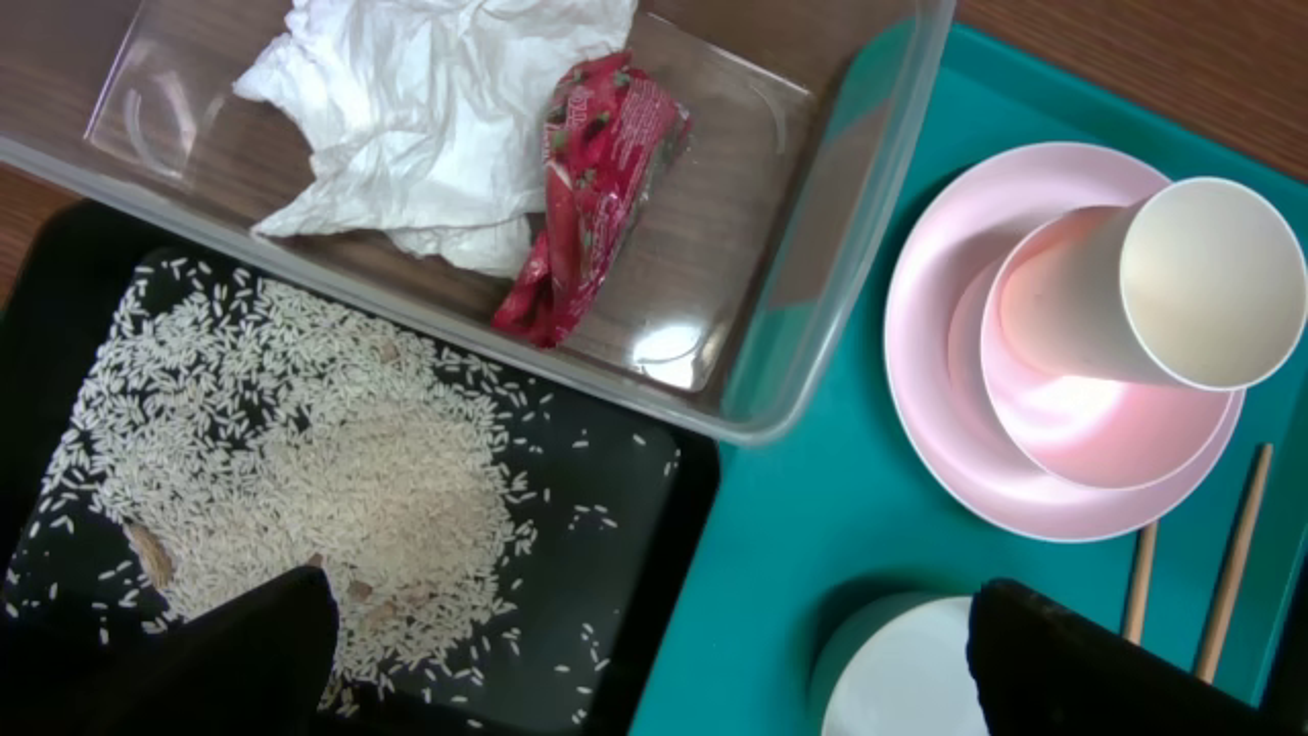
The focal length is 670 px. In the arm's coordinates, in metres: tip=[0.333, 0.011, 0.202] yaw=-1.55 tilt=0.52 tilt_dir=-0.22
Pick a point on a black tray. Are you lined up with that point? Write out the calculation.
Black tray: at (634, 510)
Spot straight below the gripper: (590, 464)
Gap right in the image ≈ 0.021 m
Gap up in the image ≈ -0.020 m
Image right, in the arm's axes = (cos(yaw), sin(yaw)) = (cos(-1.55), sin(-1.55)) = (0.021, -1.000)
Image up, in the arm's axes = (-sin(yaw), cos(yaw)) = (1.000, 0.021)
Move = gap right × image right + gap up × image up = 0.021 × (0.021, -1.000) + (-0.020) × (1.000, 0.021) = (-0.020, -0.021) m
Target = tip + move = (0.333, 0.011) + (-0.020, -0.021) = (0.313, -0.010) m
Length of the move = √((-0.020)² + (-0.021)²) = 0.029 m
Lined up (within 0.02 m)? 0.029 ≥ 0.02, so no
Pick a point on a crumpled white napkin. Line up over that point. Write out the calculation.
Crumpled white napkin: at (440, 123)
Spot straight below the gripper: (590, 464)
Gap right in the image ≈ -0.063 m
Gap up in the image ≈ 0.138 m
Image right, in the arm's axes = (cos(yaw), sin(yaw)) = (cos(-1.55), sin(-1.55)) = (0.021, -1.000)
Image up, in the arm's axes = (-sin(yaw), cos(yaw)) = (1.000, 0.021)
Move = gap right × image right + gap up × image up = -0.063 × (0.021, -1.000) + 0.138 × (1.000, 0.021) = (0.137, 0.066) m
Target = tip + move = (0.333, 0.011) + (0.137, 0.066) = (0.470, 0.077) m
Length of the move = √(0.137² + 0.066²) = 0.152 m
Lined up before moving (within 0.02 m)? 0.152 ≥ 0.02, so no
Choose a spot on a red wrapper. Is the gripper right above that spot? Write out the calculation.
Red wrapper: at (595, 195)
Spot straight below the gripper: (590, 464)
Gap right in the image ≈ -0.002 m
Gap up in the image ≈ 0.105 m
Image right, in the arm's axes = (cos(yaw), sin(yaw)) = (cos(-1.55), sin(-1.55)) = (0.021, -1.000)
Image up, in the arm's axes = (-sin(yaw), cos(yaw)) = (1.000, 0.021)
Move = gap right × image right + gap up × image up = -0.002 × (0.021, -1.000) + 0.105 × (1.000, 0.021) = (0.105, 0.004) m
Target = tip + move = (0.333, 0.011) + (0.105, 0.004) = (0.438, 0.015) m
Length of the move = √(0.105² + 0.004²) = 0.105 m
Lined up (within 0.02 m)? 0.105 ≥ 0.02, so no
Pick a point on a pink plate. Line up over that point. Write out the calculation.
Pink plate: at (961, 389)
Spot straight below the gripper: (590, 464)
Gap right in the image ≈ 0.172 m
Gap up in the image ≈ 0.035 m
Image right, in the arm's axes = (cos(yaw), sin(yaw)) = (cos(-1.55), sin(-1.55)) = (0.021, -1.000)
Image up, in the arm's axes = (-sin(yaw), cos(yaw)) = (1.000, 0.021)
Move = gap right × image right + gap up × image up = 0.172 × (0.021, -1.000) + 0.035 × (1.000, 0.021) = (0.039, -0.171) m
Target = tip + move = (0.333, 0.011) + (0.039, -0.171) = (0.372, -0.160) m
Length of the move = √(0.039² + (-0.171)²) = 0.175 m
Lined up before moving (within 0.02 m)? 0.175 ≥ 0.02, so no
